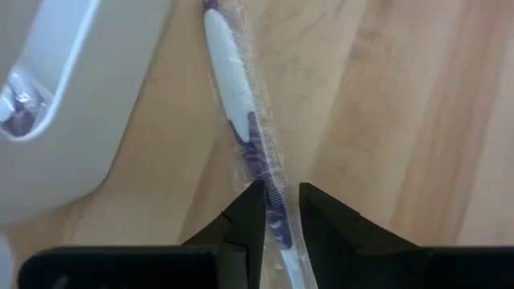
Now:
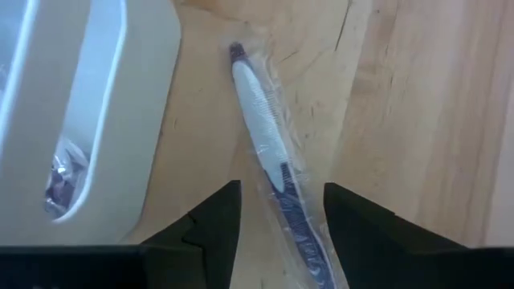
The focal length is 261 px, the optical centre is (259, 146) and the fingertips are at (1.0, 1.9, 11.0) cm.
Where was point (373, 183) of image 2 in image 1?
[363, 149]
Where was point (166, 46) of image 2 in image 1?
out of view
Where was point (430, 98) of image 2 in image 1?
[425, 69]
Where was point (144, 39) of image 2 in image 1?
out of view
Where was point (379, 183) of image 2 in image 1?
[369, 150]
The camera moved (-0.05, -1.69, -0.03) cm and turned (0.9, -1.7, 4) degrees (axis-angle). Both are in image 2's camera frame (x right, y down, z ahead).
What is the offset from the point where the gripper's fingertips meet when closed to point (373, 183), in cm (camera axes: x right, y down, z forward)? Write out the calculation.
Same point in image 1: (363, 149)
Lens distortion: small
With the camera's turn undone = (363, 149) rotated by (-0.9, 1.7, -4) degrees = (372, 146)
Parallax in y = 146 − 183 = -37 px
Pixels from centre = 146 − 146 = 0 px
Depth = (focal length × move down − pixels from centre × move ahead) ÷ parallax = (261 × (-1.69) − 0 × (-0.03)) ÷ (-37) = (-441.09 − 0) ÷ (-37) = -441.09 ÷ (-37) = 11.9 cm
Right of the camera = (x − centre x) × depth ÷ focal length = (373 − 259) × 11.9 ÷ 261 = 5.2 cm
Down from the camera = (y − centre y) × depth ÷ focal length = (183 − 146) × 11.9 ÷ 261 = 1.7 cm
From the fingertips = (right, down, depth) − fingertips = (5.2, 1.7, 11.9) − (1.0, 1.9, 11.0) = (4.2, -0.2, 0.9) cm
Is that point where the fingertips would close? maybe
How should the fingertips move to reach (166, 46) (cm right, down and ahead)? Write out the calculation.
Same point in image 1: out of view, so can't triangulate
Depth by eye ≈ 10.7 cm
Right of the camera = (x − centre x) × depth ÷ focal length = (166 − 259) × 10.7 ÷ 261 = -3.8 cm
Down from the camera = (y − centre y) × depth ÷ focal length = (46 − 146) × 10.7 ÷ 261 = -4.1 cm
From the fingertips = (right, down, depth) − fingertips = (-3.8, -4.1, 10.7) − (1.0, 1.9, 11.0) = (-4.8, -6.0, -0.3) cm
Is that point where the fingertips would close? no
